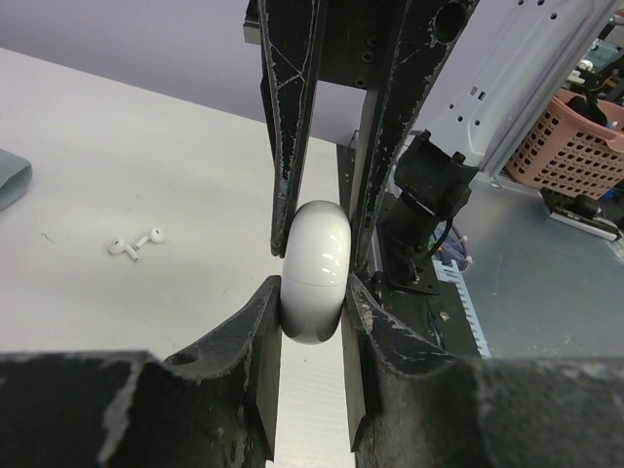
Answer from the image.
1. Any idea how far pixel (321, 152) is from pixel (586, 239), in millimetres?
531 millimetres
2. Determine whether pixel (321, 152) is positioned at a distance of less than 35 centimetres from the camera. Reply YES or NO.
NO
